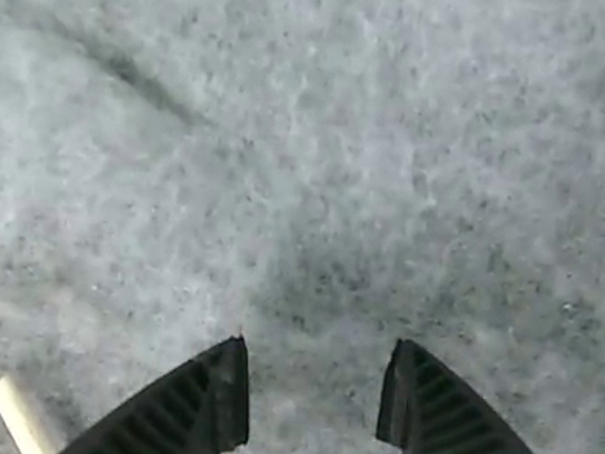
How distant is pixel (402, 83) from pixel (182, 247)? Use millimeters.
Estimated: 49 millimeters.
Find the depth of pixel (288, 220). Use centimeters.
12.8 centimeters or so.
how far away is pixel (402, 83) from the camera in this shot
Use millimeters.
125 millimeters from the camera.
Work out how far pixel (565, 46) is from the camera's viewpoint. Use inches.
4.9 inches, roughly.
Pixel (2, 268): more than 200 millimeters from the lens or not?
no
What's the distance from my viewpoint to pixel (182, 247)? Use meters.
Maybe 0.128 meters.
